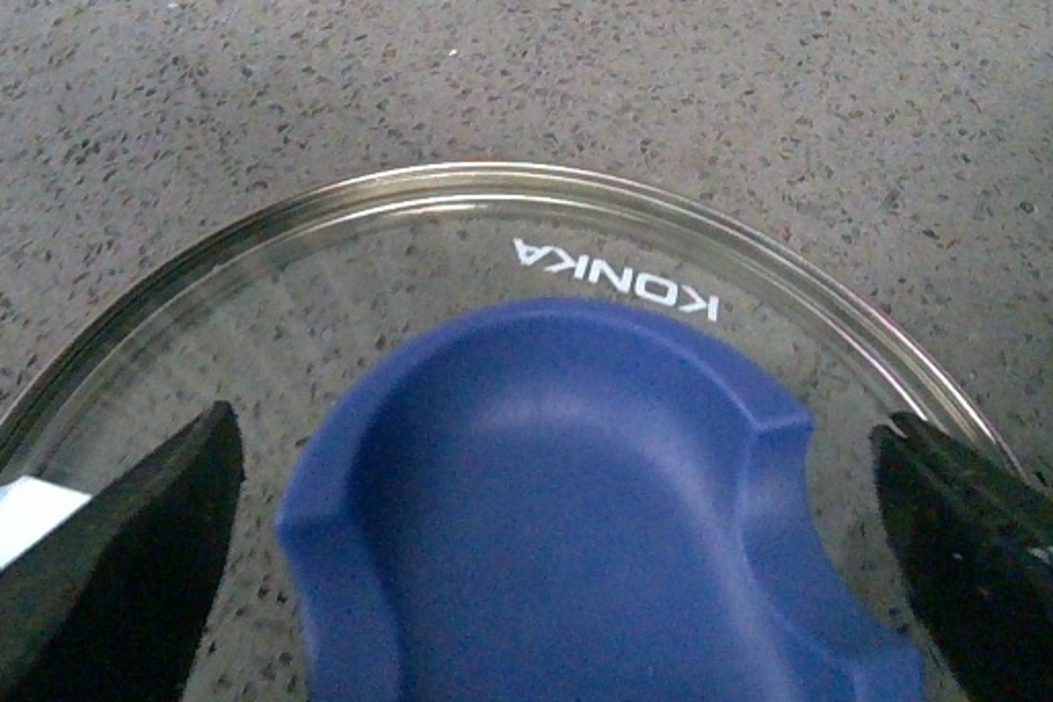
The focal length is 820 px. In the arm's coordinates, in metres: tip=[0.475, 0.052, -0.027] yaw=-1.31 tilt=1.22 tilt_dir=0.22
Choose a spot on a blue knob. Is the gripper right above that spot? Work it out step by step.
Blue knob: pixel (579, 540)
Going straight down, the gripper lands at: (546, 437)
Offset right in the picture ≈ 0.000 m
Offset up in the picture ≈ -0.018 m
Picture right, in the arm's axes = (cos(yaw), sin(yaw)) = (cos(-1.31), sin(-1.31)) = (0.258, -0.966)
Picture up, in the arm's axes = (-sin(yaw), cos(yaw)) = (0.966, 0.258)
Move = offset right · picture right + offset up · picture up = 0.000 · (0.258, -0.966) + (-0.018) · (0.966, 0.258) = (-0.017, -0.005) m
Goal = tip + move = (0.475, 0.052) + (-0.017, -0.005) = (0.458, 0.047) m
Distance to move = √((-0.017)² + (-0.005)²) = 0.018 m
Lined up (within 0.02 m)? 0.018 < 0.02, so yes
